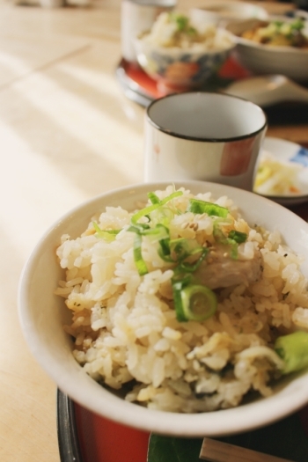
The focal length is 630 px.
- Teleop here, how wide is the white ceramic cup at pixel <203, 139> so I can set the jaws?
(1) 0.08 m (2) 0.04 m (3) 0.02 m
- 1
- Need the cup rim at pixel <205, 138>'s length.
(1) 0.08 m (2) 0.04 m
- 1
- If I'm looking through this camera, how far away is the cup rim at pixel <205, 138>?
(1) 0.40 m (2) 0.19 m
- 1
